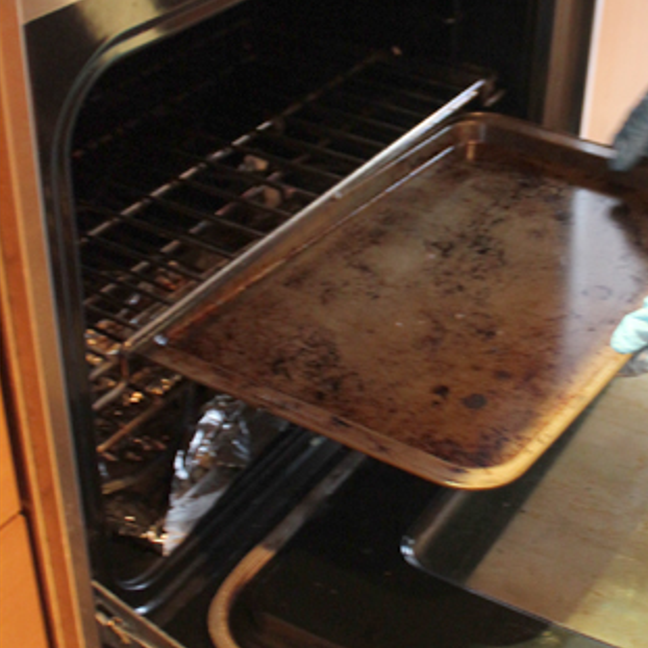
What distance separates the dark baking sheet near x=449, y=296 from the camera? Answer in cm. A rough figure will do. around 153 cm
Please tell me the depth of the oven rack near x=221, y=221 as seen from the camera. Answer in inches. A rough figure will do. around 63 in
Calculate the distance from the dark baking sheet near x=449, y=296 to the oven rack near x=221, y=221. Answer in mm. around 243 mm
